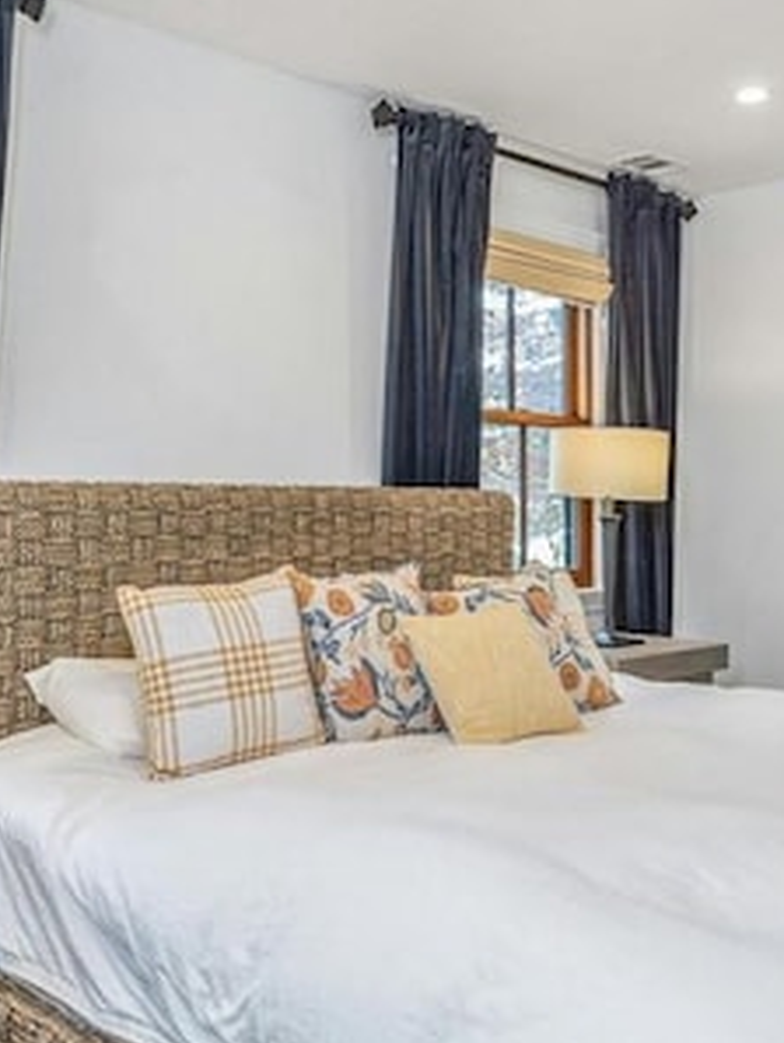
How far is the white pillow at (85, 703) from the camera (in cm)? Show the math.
Edges: (30, 694), (141, 694)
Real size ≈ 24.3 cm
Size in the image = 141 - 30 = 111 px
Focal length ≈ 1220 px
Distance = focal length × real size / size in the image = 1220 × 24.3 / 111 = 267.1 cm
